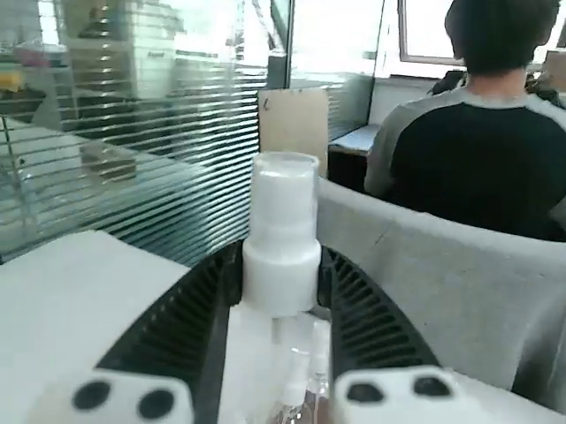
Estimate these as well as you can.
The surface at (402, 382) and the surface at (269, 258): which is further from the camera?
A. the surface at (269, 258)
B. the surface at (402, 382)
=> A
Depth of the surface at (378, 341) from the viewer?
A. 21 mm
B. 44 mm
C. 10 mm
D. 93 mm
=> D
Quick one: depth of the surface at (26, 299)?
A. 645 mm
B. 446 mm
=> A
What's the range from the camera to the surface at (382, 94)?
A. 2564 mm
B. 3792 mm
=> A
Quick one: the surface at (83, 145) nearer the lens than the surface at (478, 321)?
A. Yes
B. No
=> B
